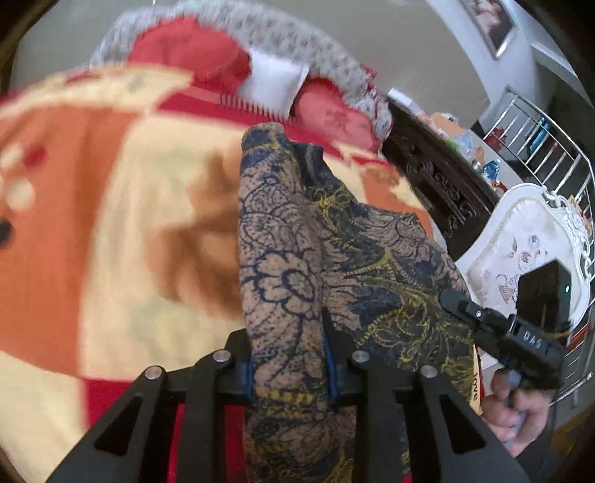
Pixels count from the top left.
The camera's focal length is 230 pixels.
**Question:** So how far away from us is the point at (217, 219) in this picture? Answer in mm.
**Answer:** 176

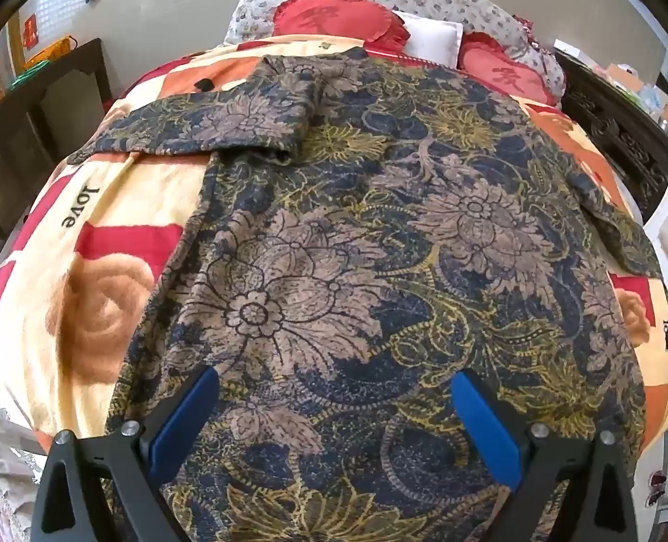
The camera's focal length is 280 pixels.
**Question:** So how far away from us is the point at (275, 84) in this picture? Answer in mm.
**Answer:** 271

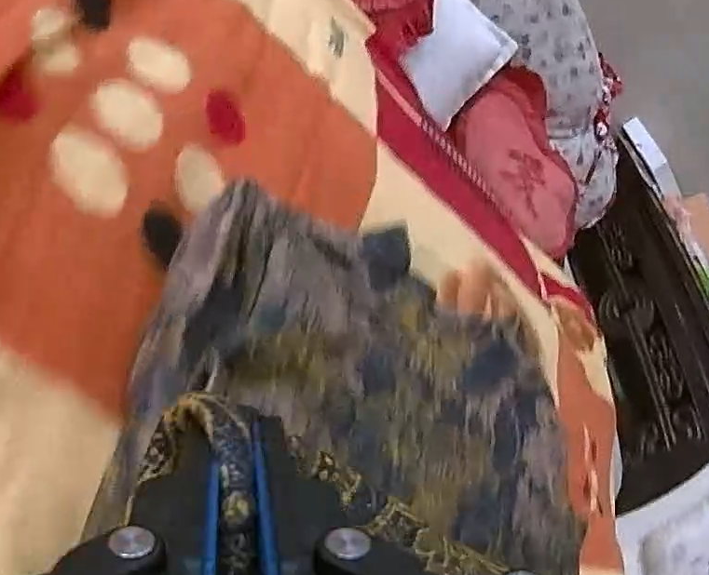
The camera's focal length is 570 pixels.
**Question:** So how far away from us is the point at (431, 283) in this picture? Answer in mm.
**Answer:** 385

